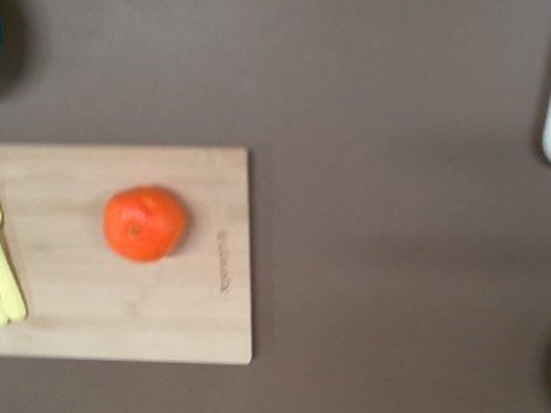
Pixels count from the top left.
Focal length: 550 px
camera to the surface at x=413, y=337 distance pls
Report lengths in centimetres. The camera is 59.2 centimetres from the surface at x=413, y=337.
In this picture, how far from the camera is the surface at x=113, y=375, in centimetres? 63.4 centimetres from the camera.
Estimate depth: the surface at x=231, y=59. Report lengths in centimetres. Around 54.0 centimetres.
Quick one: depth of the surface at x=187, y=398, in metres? It's roughly 0.633 metres from the lens.
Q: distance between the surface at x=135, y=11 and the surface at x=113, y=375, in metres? Roughly 0.398 metres in a straight line.
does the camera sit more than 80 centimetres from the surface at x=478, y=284 No
